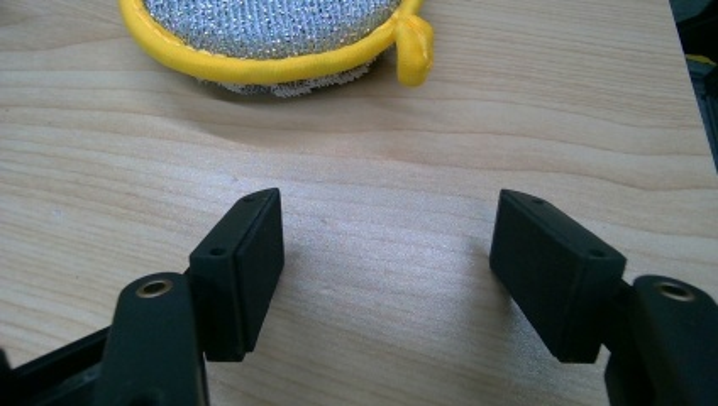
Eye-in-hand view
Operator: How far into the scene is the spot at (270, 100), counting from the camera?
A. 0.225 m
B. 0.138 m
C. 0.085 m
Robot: B.
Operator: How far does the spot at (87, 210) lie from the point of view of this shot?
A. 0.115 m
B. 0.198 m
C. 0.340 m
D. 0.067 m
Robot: A.
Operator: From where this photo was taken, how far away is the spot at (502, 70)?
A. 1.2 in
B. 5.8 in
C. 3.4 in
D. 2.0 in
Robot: B.
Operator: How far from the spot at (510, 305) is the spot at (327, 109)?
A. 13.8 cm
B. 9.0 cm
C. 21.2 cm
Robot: B.
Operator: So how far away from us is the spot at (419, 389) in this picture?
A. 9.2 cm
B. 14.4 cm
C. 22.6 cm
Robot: A.
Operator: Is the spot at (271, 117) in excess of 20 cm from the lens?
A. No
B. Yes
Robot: A.
